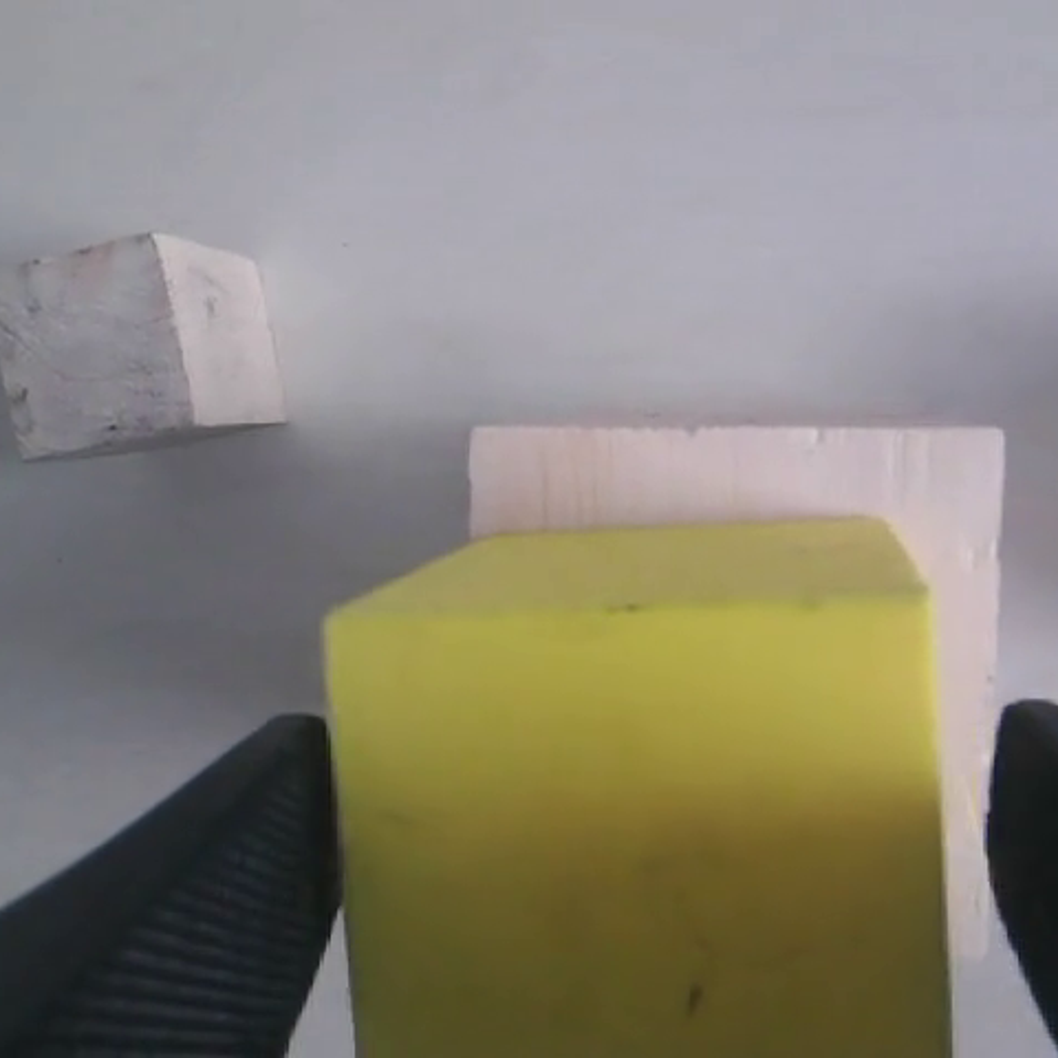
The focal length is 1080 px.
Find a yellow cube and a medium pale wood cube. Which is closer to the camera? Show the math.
Yellow cube: at (638, 754), depth ≈ 10.2 cm
Medium pale wood cube: at (133, 342), depth ≈ 21.5 cm
Depths: 10.2 < 21.5
Answer: yellow cube
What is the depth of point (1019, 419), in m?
0.233
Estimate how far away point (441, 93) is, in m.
0.243
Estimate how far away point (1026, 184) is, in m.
0.228
